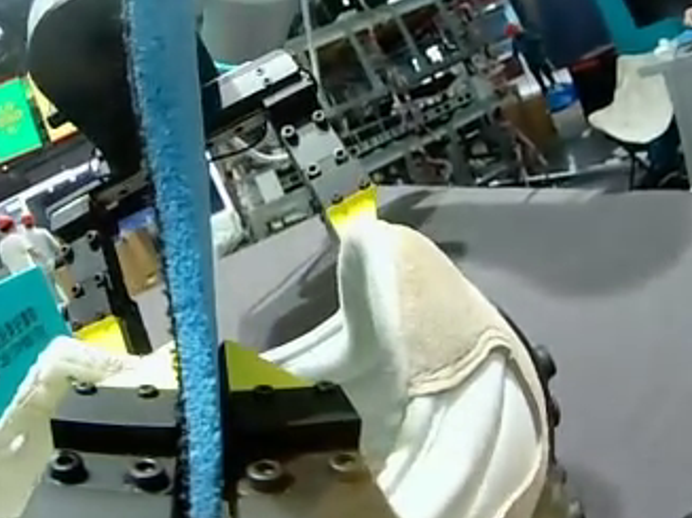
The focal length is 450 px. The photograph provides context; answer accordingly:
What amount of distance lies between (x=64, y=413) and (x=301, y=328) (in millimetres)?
320

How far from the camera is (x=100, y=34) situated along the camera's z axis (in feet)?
0.435

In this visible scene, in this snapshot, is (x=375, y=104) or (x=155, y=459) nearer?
(x=155, y=459)

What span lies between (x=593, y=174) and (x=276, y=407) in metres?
2.864

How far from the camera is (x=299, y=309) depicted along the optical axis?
44.0 centimetres

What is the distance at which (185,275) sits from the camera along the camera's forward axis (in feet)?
0.202

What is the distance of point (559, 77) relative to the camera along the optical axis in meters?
4.293

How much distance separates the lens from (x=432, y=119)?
2.500m

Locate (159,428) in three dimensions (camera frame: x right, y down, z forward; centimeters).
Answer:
(-3.2, 3.2, 7.4)

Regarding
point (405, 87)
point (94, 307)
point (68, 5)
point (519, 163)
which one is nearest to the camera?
point (68, 5)

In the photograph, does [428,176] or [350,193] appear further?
[428,176]

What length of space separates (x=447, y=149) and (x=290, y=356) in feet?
8.564

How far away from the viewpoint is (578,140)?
10.381ft

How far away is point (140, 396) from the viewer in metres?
0.081

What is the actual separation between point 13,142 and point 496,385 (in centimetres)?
760.2

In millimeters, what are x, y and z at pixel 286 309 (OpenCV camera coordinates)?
(-59, 52, 453)

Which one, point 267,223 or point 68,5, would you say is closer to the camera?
point 68,5

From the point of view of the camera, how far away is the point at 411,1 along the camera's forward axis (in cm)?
228.5

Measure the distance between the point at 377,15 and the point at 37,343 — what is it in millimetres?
2322

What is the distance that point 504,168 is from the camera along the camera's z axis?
2860 mm

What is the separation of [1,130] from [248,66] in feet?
24.806

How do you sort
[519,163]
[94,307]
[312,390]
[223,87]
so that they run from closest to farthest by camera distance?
[312,390], [94,307], [223,87], [519,163]

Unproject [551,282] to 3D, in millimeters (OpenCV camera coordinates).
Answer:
(137, 20, 276)
